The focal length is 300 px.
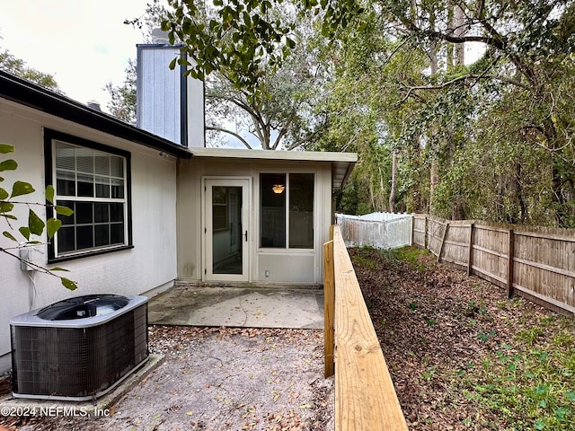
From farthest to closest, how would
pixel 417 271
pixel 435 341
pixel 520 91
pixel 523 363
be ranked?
pixel 417 271, pixel 520 91, pixel 435 341, pixel 523 363

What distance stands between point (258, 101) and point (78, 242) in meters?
2.83

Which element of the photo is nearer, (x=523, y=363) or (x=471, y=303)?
(x=523, y=363)

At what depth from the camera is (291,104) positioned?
14.1 m

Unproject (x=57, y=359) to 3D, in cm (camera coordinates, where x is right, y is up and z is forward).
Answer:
(-172, -108, 223)

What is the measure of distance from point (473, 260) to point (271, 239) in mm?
5192

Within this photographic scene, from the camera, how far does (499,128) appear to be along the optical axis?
5.45 meters

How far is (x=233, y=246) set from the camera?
5.92 m

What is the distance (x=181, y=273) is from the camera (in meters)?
5.94

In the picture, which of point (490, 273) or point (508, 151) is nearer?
point (508, 151)

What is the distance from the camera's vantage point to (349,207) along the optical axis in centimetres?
2350

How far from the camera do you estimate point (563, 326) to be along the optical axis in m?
4.18

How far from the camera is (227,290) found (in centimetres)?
559

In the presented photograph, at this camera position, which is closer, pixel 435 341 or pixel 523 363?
pixel 523 363

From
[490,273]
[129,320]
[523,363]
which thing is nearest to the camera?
[129,320]

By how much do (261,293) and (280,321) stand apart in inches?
54.0

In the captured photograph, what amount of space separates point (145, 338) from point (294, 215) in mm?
3547

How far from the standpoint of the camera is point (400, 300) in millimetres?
5918

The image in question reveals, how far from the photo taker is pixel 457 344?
4141mm

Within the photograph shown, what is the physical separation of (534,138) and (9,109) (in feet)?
26.1

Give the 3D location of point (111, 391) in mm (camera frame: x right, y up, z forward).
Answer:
(-1418, -1425, 2410)

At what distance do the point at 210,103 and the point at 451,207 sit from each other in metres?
12.0

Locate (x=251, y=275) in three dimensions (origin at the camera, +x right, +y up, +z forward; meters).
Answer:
(-0.71, -1.17, 5.86)
